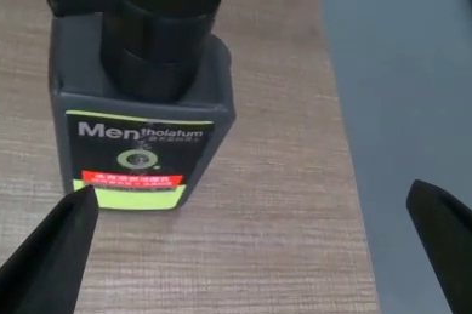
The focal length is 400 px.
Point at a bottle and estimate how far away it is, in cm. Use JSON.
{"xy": [141, 61], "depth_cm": 11.8}
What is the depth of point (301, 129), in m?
0.289
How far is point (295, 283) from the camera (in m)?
0.242
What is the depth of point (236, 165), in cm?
26.0
